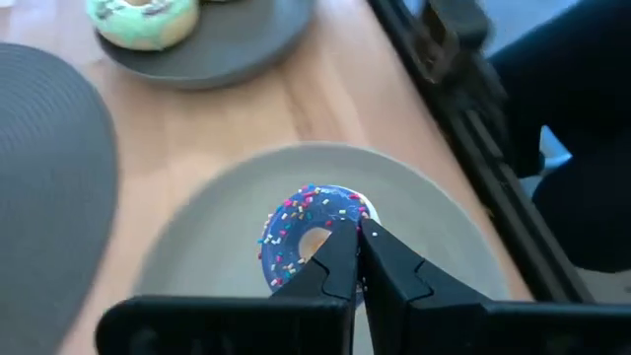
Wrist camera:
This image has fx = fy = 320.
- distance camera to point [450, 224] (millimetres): 192
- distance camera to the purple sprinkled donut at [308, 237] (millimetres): 120
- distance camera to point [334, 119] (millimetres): 248
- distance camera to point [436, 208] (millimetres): 198
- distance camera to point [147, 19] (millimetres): 246
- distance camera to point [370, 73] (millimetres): 268
